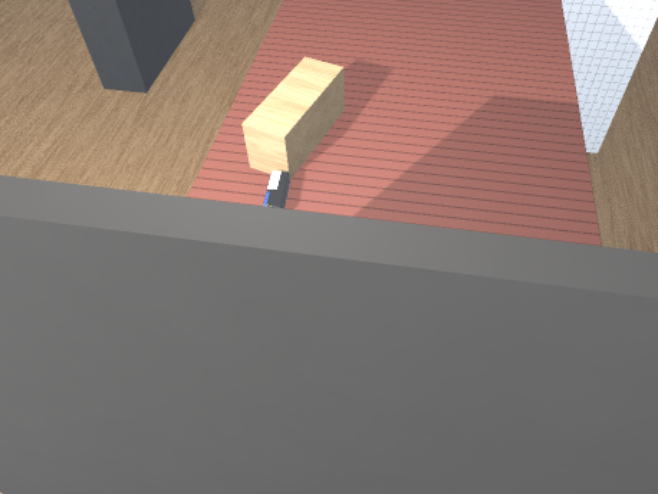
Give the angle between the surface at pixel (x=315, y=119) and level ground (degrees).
90
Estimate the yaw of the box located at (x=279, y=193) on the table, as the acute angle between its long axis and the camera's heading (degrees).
9
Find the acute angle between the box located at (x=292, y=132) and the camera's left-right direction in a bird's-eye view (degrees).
63
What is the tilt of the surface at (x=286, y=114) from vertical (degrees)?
90
